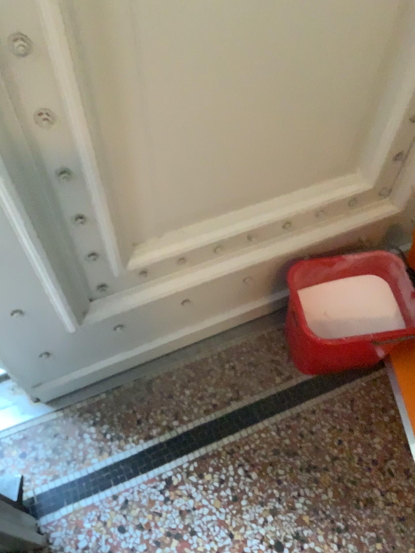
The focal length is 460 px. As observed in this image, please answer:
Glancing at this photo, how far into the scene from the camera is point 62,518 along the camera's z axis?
1.08 meters

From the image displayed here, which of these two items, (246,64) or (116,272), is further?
(116,272)

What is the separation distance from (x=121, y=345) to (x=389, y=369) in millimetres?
717

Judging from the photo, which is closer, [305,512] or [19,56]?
[19,56]

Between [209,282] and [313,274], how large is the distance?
0.28 meters

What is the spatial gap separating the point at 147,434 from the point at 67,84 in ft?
2.88

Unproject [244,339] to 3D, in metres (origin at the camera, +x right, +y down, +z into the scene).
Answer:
(0.11, 0.20, 1.33)

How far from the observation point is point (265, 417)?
1208 mm

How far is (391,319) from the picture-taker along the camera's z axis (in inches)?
46.0

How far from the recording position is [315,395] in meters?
1.24

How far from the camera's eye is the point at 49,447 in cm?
116

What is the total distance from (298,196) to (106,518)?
859mm

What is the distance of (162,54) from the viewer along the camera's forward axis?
0.64m

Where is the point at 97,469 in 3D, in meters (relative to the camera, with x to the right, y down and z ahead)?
(-0.27, 0.48, 1.13)

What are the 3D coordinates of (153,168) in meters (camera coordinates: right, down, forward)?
(-0.09, -0.18, 0.80)

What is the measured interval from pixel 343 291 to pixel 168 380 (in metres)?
0.53

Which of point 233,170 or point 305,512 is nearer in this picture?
point 233,170

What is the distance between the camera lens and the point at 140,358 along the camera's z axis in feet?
4.13

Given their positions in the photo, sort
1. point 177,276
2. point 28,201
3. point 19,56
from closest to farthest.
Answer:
point 19,56 < point 28,201 < point 177,276

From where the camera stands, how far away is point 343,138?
94 centimetres

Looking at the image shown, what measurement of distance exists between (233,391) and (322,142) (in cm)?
68

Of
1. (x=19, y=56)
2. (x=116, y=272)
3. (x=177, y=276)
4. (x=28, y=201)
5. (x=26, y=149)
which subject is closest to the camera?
(x=19, y=56)

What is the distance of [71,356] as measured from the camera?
1.13 metres
